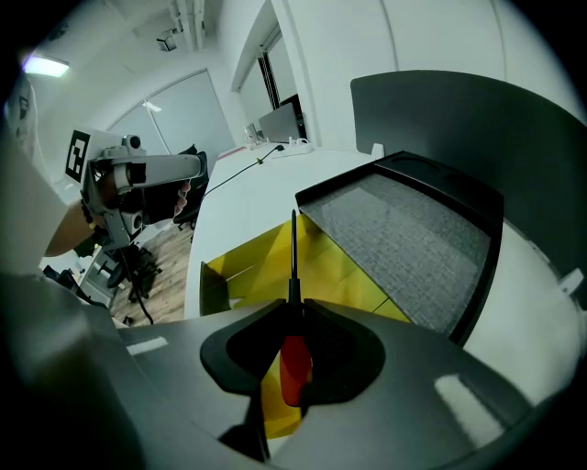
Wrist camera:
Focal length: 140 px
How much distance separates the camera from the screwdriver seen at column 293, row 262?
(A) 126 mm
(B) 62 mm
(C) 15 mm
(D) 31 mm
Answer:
A
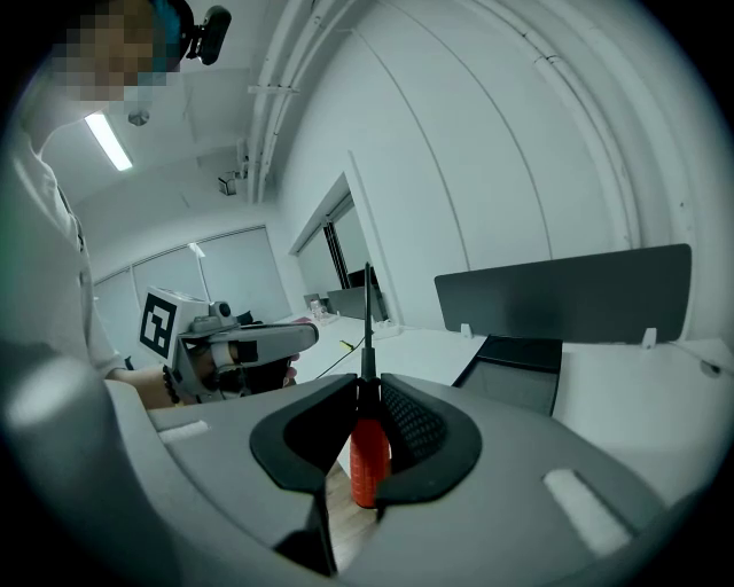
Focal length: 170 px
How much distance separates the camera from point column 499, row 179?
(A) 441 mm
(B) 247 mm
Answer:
A
